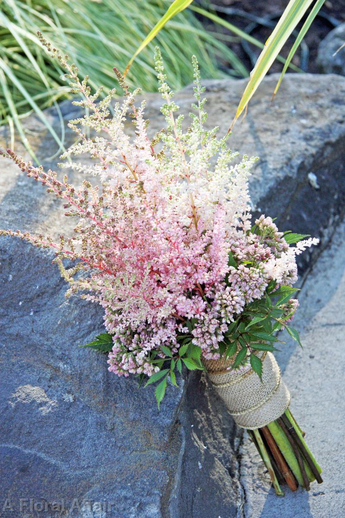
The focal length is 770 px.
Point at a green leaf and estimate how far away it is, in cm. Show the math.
Location: (160, 391)
Edges: (158, 409), (165, 376)
Span in the image = √((165 − 158)² + (409 − 376)²) = 34 px
Physical span ≈ 3.1 cm
Distance from the camera = focal length × physical span / span in the image = 770 × 3.1 / 34 = 70.2 cm
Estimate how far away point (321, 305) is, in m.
0.987
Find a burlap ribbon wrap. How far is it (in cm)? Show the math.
Location: (251, 391)
Edges: (203, 362), (284, 411)
Span in the image = √((284 − 203)² + (411 − 362)²) = 95 px
Physical span ≈ 9.5 cm
Distance from the camera = focal length × physical span / span in the image = 770 × 9.5 / 95 = 77.0 cm
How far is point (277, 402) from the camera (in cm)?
78.1
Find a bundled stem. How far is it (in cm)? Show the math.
Location: (286, 454)
Edges: (269, 423), (307, 490)
Span in the image = √((307 − 269)² + (490 − 423)²) = 77 px
Physical span ≈ 8.1 cm
Distance from the camera = focal length × physical span / span in the image = 770 × 8.1 / 77 = 81.0 cm
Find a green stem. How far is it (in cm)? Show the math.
Location: (305, 447)
Edges: (286, 409), (321, 481)
Span in the image = √((321 − 286)² + (481 − 409)²) = 80 px
Physical span ≈ 8.3 cm
Distance from the camera = focal length × physical span / span in the image = 770 × 8.3 / 80 = 79.9 cm
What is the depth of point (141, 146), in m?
0.672
